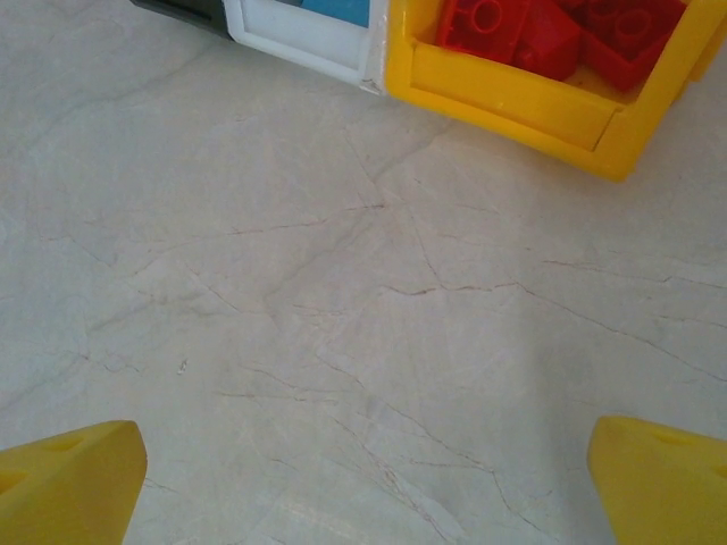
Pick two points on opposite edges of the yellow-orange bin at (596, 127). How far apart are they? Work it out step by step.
Real span ≈ 12.1 cm
Edge pixels: (389, 90), (682, 90)
Apparent span = 682 - 389 = 293 px
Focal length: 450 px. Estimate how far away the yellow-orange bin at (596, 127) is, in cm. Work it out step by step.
Distance from the camera = focal length · real span / apparent span = 450 · 12.1 / 293 = 18.6 cm
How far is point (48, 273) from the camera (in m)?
0.349
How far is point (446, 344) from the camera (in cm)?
21.7
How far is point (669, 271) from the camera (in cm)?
18.7
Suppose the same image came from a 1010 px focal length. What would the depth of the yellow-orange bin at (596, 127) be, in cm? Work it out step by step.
Distance from the camera = focal length · real span / apparent span = 1010 · 12.1 / 293 = 41.7 cm
